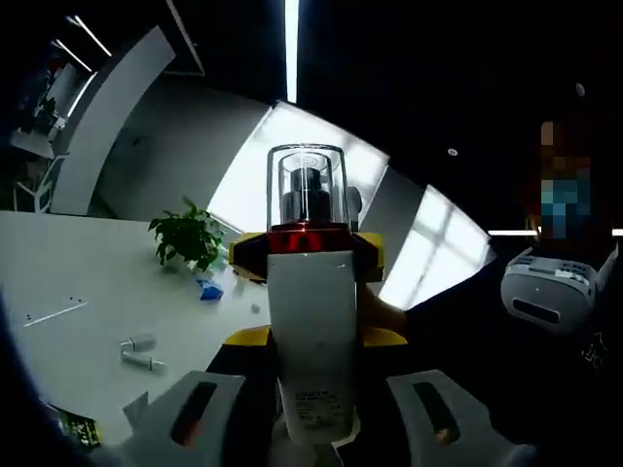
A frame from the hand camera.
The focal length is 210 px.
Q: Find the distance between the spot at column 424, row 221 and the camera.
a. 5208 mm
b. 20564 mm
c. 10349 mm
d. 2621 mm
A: d
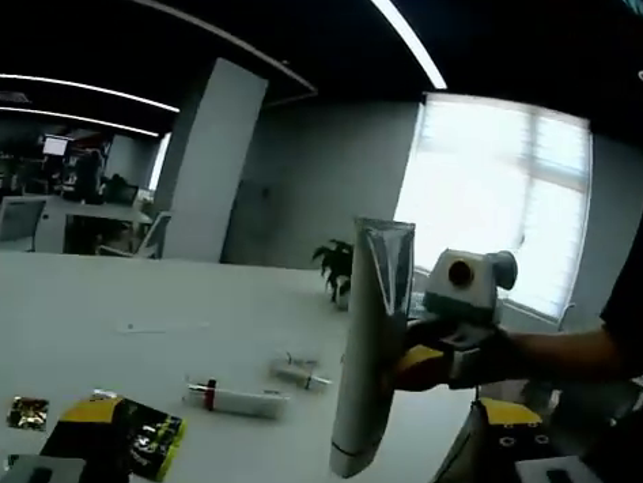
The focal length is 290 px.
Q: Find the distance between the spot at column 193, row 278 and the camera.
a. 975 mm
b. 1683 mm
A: a
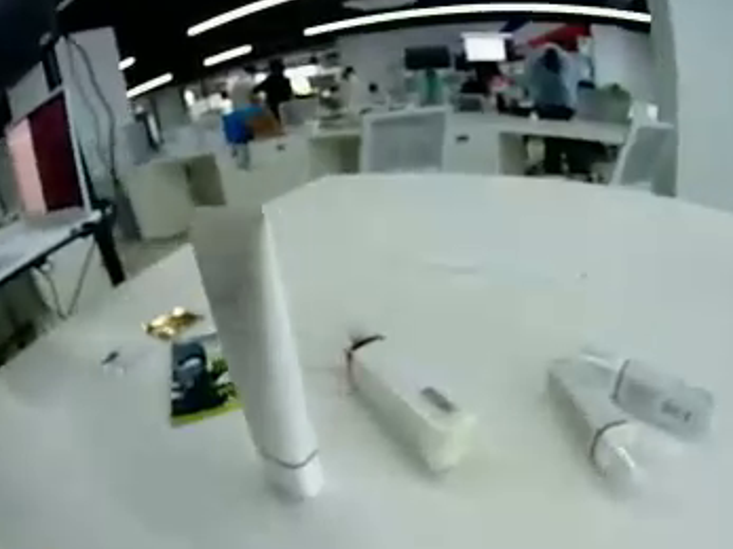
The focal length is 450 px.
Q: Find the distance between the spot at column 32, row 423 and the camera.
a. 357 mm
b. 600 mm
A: a
